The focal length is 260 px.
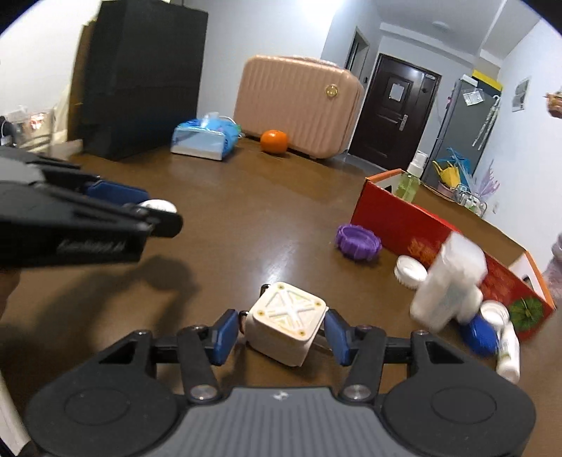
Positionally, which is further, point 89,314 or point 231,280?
point 231,280

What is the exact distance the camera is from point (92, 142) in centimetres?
36.9

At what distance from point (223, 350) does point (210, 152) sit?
42.4cm

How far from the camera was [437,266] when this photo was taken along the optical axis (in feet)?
0.686

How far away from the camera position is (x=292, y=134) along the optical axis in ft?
1.936

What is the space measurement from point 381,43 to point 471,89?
2.439 m

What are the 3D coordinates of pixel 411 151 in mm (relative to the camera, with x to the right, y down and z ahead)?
(2299, -1826, 4005)

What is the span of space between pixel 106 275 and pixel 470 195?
2160mm

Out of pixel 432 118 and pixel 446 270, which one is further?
pixel 432 118

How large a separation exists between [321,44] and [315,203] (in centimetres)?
275.1

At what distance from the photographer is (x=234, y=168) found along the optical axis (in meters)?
0.440

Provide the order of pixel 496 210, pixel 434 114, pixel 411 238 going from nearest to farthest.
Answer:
1. pixel 411 238
2. pixel 496 210
3. pixel 434 114

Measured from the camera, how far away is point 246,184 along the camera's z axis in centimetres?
39.2

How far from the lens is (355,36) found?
8.318 ft

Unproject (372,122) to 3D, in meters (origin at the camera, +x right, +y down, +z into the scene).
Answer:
(1.644, -2.378, 4.115)

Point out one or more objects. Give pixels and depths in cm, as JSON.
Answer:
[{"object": "cream cube-shaped block", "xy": [286, 327], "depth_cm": 13.4}]

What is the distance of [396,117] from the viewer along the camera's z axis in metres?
3.865

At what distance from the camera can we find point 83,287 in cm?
16.8
